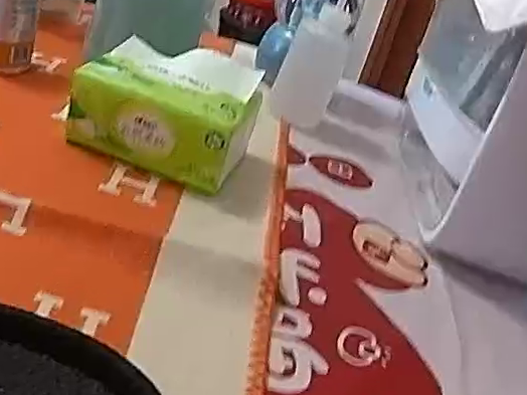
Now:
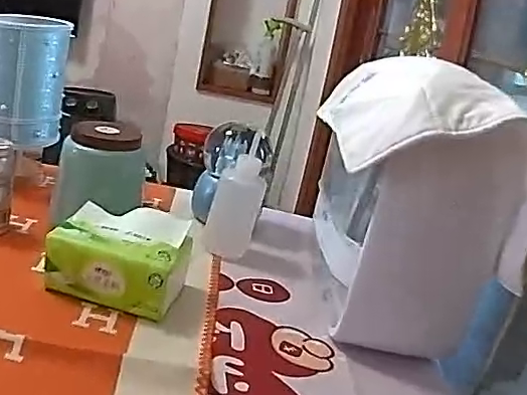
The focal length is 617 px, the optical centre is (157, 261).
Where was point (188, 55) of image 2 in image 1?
out of view
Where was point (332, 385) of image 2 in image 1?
[427, 307]
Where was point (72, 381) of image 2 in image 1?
[90, 268]
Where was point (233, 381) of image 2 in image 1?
[306, 287]
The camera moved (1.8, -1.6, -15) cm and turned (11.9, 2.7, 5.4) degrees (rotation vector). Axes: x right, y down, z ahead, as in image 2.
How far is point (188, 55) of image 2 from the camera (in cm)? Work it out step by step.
Same point in image 1: out of view, so can't triangulate
Depth: about 204.8 cm
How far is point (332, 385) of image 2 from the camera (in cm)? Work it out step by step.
Same point in image 1: (427, 307)
Lens distortion: too large to triangulate
Depth: about 56.9 cm
